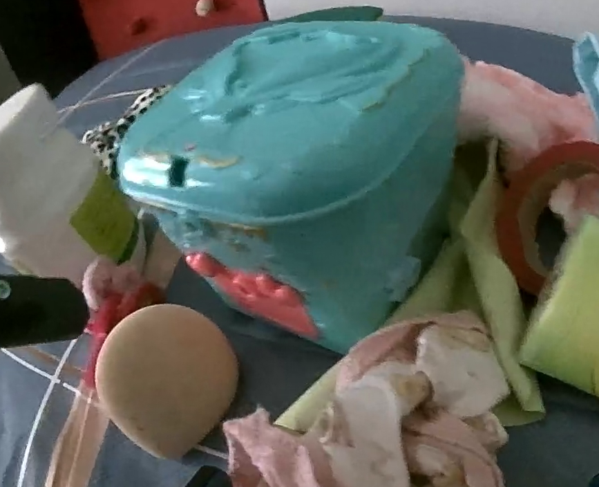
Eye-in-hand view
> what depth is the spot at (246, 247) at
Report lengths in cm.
9.6
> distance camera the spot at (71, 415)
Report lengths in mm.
152
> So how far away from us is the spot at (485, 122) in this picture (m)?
0.134
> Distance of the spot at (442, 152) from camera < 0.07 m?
No
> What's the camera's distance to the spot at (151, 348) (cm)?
12.9
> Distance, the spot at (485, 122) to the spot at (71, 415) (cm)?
19.5
